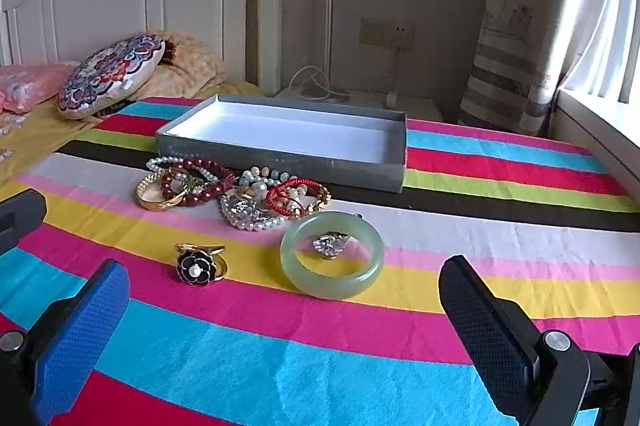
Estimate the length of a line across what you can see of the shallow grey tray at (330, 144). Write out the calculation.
Physical span ≈ 30.8 cm
Edge pixels: (170, 122), (405, 153)
Span in the image = √((405 − 170)² + (153 − 122)²) = 237 px
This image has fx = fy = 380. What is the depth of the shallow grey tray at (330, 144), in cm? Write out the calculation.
Depth = focal length × physical span / span in the image = 380 × 30.8 / 237 = 49.4 cm
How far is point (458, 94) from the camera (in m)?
1.162
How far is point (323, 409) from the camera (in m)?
0.175
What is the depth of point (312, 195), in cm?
37.7
